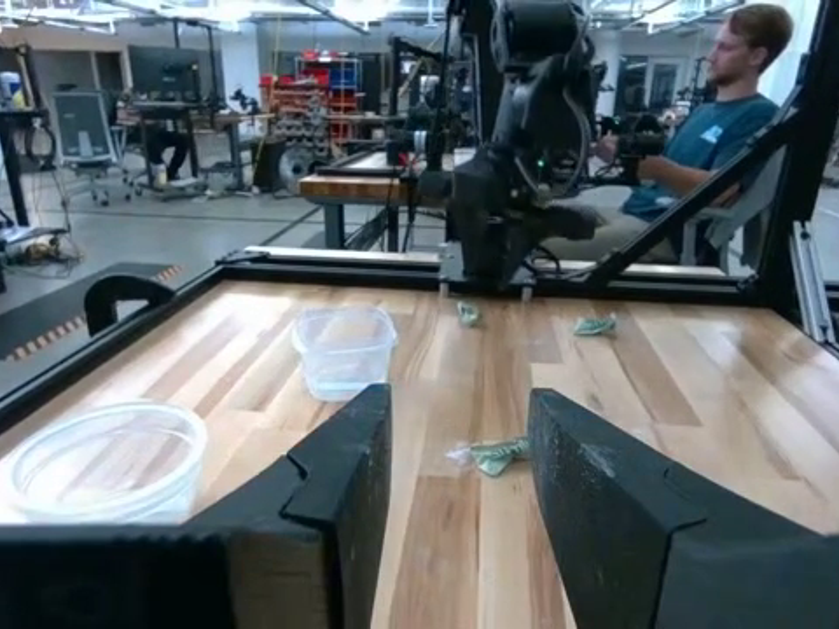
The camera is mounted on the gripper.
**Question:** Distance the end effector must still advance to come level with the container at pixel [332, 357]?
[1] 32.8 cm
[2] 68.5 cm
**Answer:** 1

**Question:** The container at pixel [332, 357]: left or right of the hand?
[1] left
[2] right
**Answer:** 1

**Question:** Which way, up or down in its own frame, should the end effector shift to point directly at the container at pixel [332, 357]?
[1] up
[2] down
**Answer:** 2

